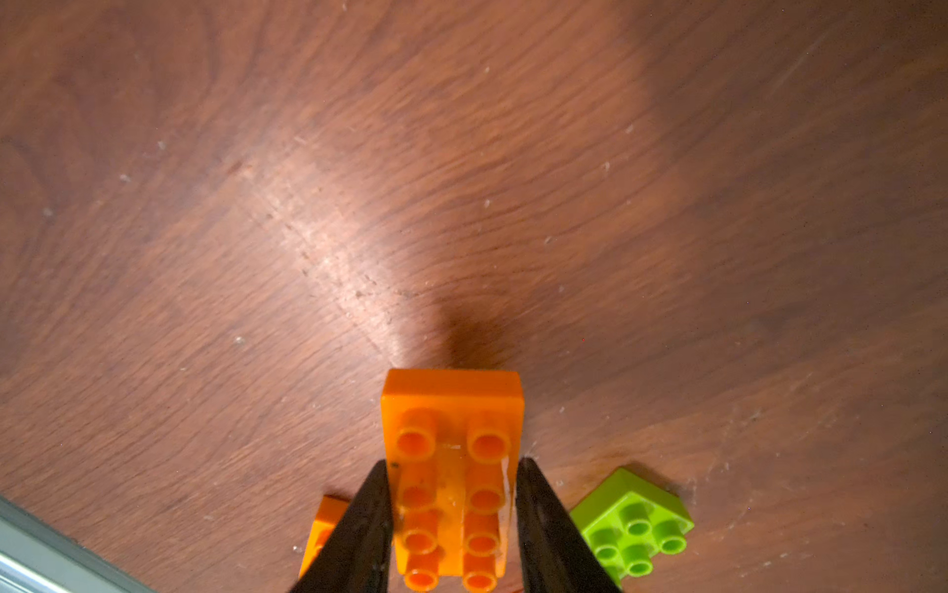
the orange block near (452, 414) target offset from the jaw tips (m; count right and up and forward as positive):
0.00, 0.03, 0.00
